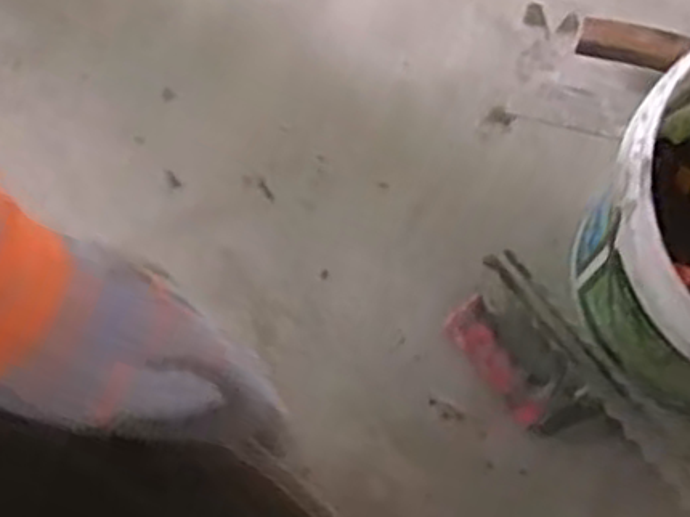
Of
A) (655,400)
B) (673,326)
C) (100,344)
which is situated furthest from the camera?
(655,400)

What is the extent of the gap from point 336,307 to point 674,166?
288 millimetres

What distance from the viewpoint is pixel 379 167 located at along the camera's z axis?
88.5cm

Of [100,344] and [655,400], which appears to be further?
[655,400]

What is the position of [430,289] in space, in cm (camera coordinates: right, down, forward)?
(7.1, 2.6, 85.3)

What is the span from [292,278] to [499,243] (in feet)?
0.571

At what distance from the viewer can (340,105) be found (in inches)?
35.55

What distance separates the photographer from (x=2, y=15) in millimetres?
885

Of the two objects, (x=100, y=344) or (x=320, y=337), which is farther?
(x=320, y=337)

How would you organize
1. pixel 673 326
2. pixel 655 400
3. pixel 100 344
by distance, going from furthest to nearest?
pixel 655 400 → pixel 673 326 → pixel 100 344

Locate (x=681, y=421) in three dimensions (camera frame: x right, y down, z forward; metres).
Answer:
(0.270, 0.132, 0.828)

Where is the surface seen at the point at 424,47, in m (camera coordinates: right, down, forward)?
(0.070, -0.185, 0.923)

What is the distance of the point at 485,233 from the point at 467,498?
217mm

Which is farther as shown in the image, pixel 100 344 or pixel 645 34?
pixel 645 34

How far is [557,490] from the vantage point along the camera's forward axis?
32.45 inches

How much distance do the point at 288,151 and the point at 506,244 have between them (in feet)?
0.661

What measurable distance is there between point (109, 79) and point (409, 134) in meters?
0.261

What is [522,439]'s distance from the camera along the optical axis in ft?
2.718

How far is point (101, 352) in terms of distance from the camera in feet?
1.132

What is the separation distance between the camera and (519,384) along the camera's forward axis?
80.8 cm

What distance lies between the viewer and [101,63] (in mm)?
892

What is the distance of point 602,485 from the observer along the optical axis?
825 mm

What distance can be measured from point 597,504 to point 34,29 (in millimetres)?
614
